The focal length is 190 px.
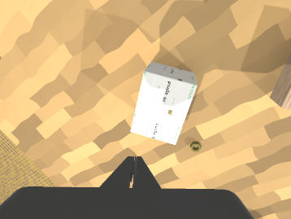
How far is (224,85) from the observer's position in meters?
0.299

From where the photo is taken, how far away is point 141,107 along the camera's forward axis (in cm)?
26.2

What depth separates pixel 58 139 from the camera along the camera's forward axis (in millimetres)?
397

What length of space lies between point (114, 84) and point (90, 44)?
0.072 meters

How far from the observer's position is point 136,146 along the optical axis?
37.2 cm

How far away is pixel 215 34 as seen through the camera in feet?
0.894

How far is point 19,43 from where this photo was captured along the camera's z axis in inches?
12.84

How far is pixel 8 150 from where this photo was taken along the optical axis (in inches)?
62.24

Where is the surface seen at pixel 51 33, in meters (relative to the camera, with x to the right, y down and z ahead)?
(-0.151, -0.122, 0.311)

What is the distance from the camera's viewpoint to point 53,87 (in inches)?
13.77

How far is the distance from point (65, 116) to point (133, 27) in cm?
21.0

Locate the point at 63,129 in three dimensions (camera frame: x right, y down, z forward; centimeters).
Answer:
(-16.3, 3.9, 38.4)

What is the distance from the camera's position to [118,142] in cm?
37.5

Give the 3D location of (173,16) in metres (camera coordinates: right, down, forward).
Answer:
(0.039, -0.130, 0.272)
